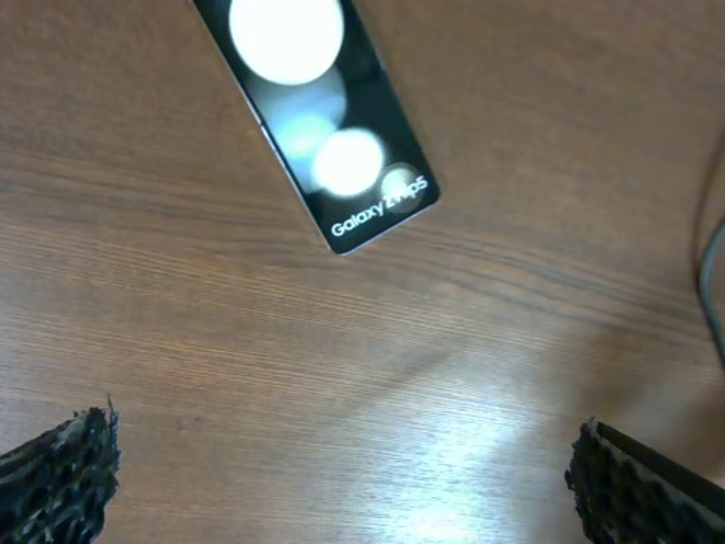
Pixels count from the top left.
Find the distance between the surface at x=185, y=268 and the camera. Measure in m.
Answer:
0.268 m.
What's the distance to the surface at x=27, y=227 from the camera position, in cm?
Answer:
24.7 cm.
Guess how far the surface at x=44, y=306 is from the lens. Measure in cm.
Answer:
25.8 cm.
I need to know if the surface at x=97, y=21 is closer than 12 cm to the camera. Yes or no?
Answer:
No.
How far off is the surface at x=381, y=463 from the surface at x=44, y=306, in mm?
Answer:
221 mm.
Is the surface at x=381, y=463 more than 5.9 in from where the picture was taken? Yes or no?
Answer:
Yes.
